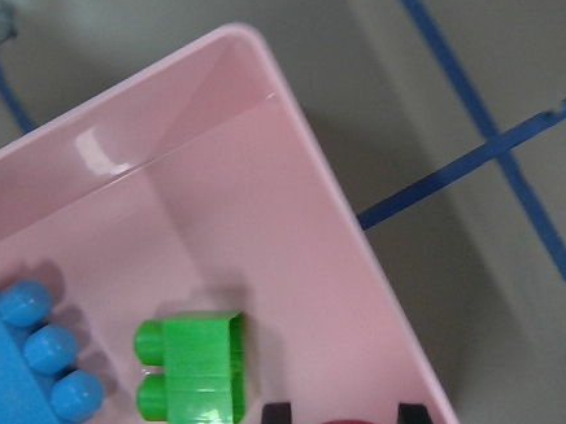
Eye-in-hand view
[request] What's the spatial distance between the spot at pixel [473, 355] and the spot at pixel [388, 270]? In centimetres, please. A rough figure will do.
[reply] ~7 centimetres
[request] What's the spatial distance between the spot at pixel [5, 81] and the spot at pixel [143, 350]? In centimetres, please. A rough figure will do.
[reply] ~19 centimetres
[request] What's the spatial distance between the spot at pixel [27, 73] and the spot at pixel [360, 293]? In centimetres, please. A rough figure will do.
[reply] ~25 centimetres
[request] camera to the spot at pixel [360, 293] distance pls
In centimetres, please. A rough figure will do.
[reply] ~34 centimetres
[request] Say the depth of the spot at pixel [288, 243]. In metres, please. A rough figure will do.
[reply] ~0.35 metres
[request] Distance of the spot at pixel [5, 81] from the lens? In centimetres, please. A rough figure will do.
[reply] ~38 centimetres
